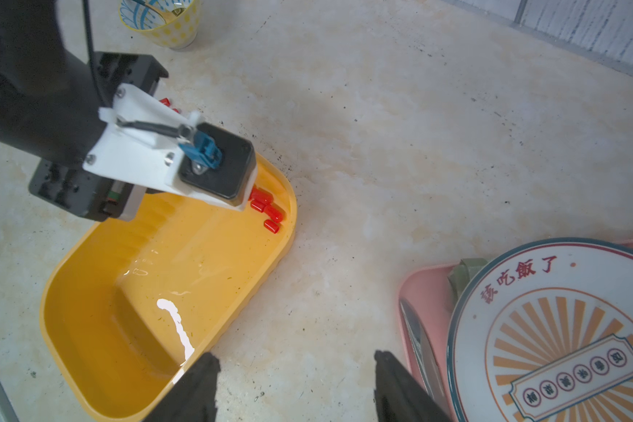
Q: Should you shift left or right to be lined up with the pink tray at [429, 295]? Reply in plain English.
A: Right, no doubt.
Q: Can you tell me the distance from the gripper's fingers to the round printed plate at [558, 325]? (in mm) Reply in plain English.
A: Distance is 245 mm.
Q: What's the distance from my viewpoint to the pink tray at [429, 295]? (in mm) Reply in plain English.
A: 235 mm or so.
